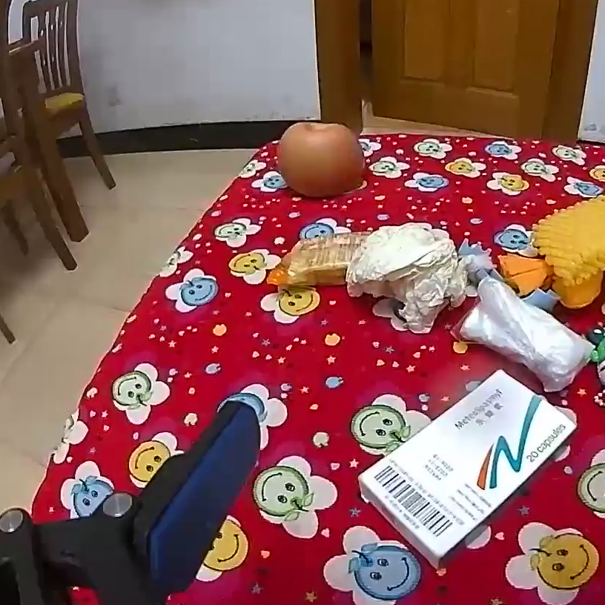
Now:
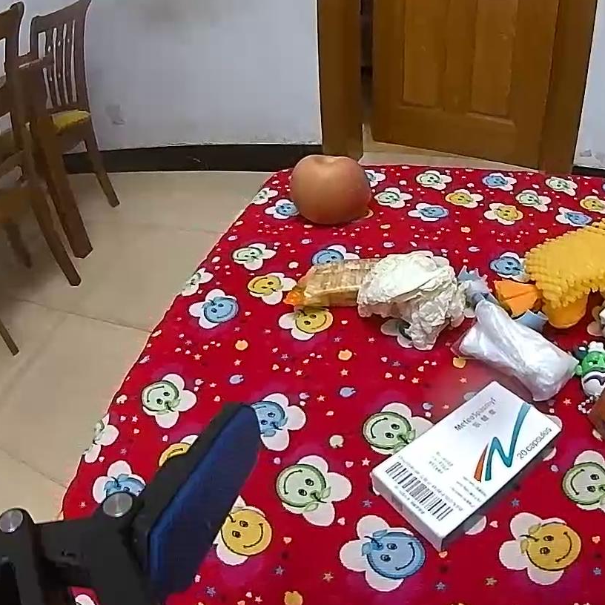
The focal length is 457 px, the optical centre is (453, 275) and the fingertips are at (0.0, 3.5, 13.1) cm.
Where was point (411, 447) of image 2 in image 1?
[405, 448]
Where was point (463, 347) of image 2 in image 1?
[464, 330]
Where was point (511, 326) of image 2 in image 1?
[518, 307]
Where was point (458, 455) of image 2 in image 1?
[459, 458]
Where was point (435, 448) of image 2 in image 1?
[432, 451]
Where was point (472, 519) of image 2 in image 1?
[475, 532]
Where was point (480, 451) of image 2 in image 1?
[484, 453]
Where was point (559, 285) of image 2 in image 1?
[572, 260]
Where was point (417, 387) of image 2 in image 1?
[412, 376]
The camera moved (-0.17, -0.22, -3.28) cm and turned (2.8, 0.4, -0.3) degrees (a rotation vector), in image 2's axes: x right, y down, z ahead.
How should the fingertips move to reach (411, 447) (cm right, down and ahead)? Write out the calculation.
Match in image 1: (405, 448)
Lens distortion: small
Without the rotation = (405, 448) rotated by (-2.8, -0.4, 0.3) degrees = (400, 474)
Disparity in y = 474 - 447 = 27 px
Pixels from centre = 474 - 275 = 199 px
Depth = (focal length · move down - pixels from centre · move ahead) / disparity = (457 · (-0.22) - 199 · (-3.28)) / 27 = (-100.54 - (-652.72)) / 27 = 552.18 / 27 = 20.5 cm
Right of the camera ≈ -2.0 cm
Down from the camera ≈ 8.1 cm
From the fingertips = (right, down, depth) - fingertips = (-2.0, 8.1, 20.5) - (0.0, 3.5, 13.1) = (-2.0, 4.6, 7.4) cm
Between the fingers? no
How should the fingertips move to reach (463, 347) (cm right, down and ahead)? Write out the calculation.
Match in image 1: (464, 330)
Lens distortion: small
Without the rotation = (464, 330) rotated by (-2.8, -0.4, 0.3) degrees = (461, 353)
Disparity in y = 353 - 347 = 6 px, too small to triangulate
Depth by eye ≈ 28.3 cm
Right of the camera = (x - centre x) · depth / focal length = (463 - 453) · 28.3 / 457 = 0.6 cm
Down from the camera = (y - centre y) · depth / focal length = (347 - 275) · 28.3 / 457 = 4.5 cm
From the fingertips = (right, down, depth) - fingertips = (0.6, 4.5, 28.3) - (0.0, 3.5, 13.1) = (0.6, 1.0, 15.2) cm
Between the fingers? no
